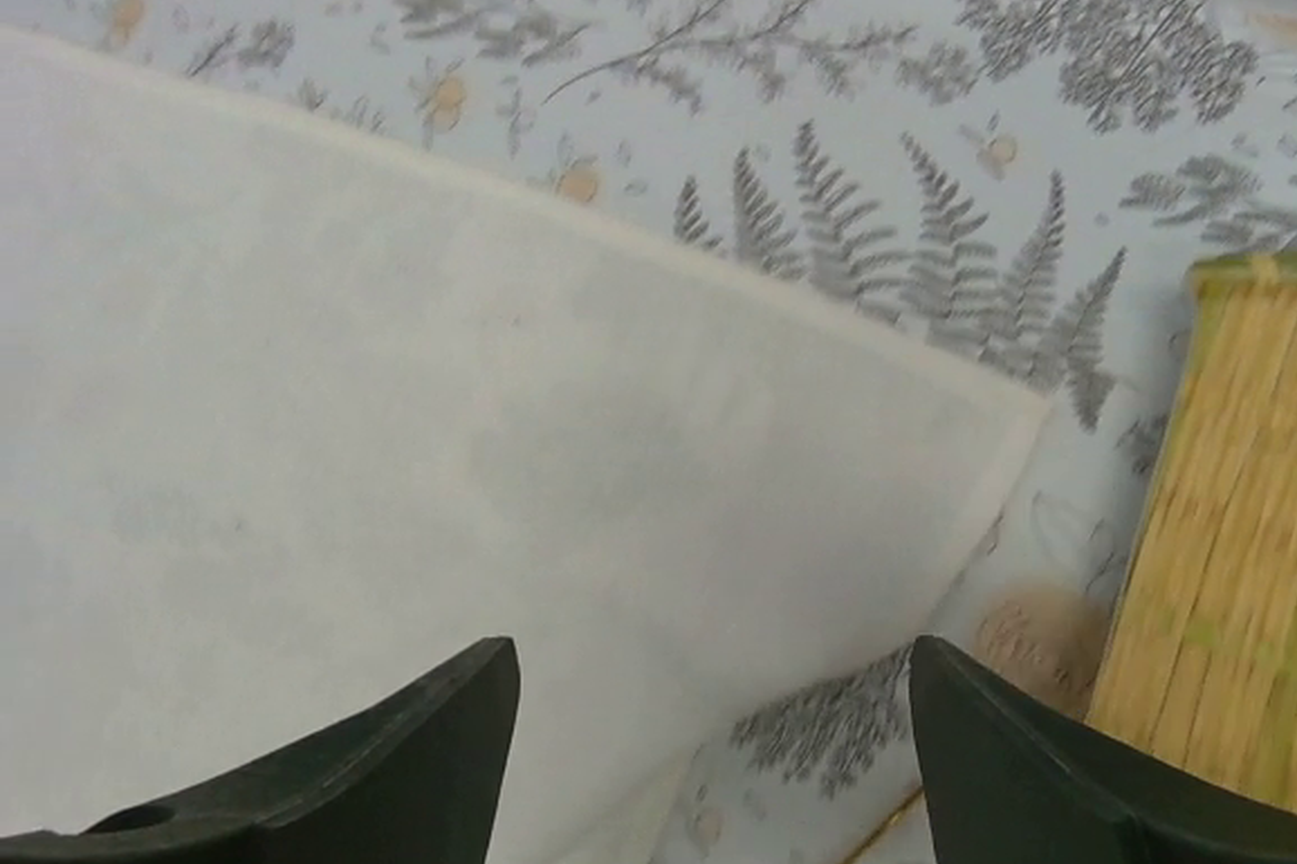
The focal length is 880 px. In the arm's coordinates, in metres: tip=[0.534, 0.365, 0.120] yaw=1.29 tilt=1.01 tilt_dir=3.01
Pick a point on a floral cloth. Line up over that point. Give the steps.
Floral cloth: pixel (999, 173)
Going straight down, the gripper lands at: (793, 656)
Gap right in the picture: about 0.059 m
Gap up in the picture: about 0.131 m
Picture right, in the arm's axes = (cos(yaw), sin(yaw)) = (cos(1.29), sin(1.29)) = (0.277, 0.961)
Picture up, in the arm's axes = (-sin(yaw), cos(yaw)) = (-0.961, 0.277)
Move = gap right * picture right + gap up * picture up = 0.059 * (0.277, 0.961) + 0.131 * (-0.961, 0.277) = (-0.110, 0.093) m
Goal = tip + move = (0.534, 0.365) + (-0.110, 0.093) = (0.424, 0.458) m
Distance to move = sqrt((-0.110)^2 + 0.093^2) = 0.144 m
Lined up before the move (within 0.02 m)? 0.144 >= 0.02, so no
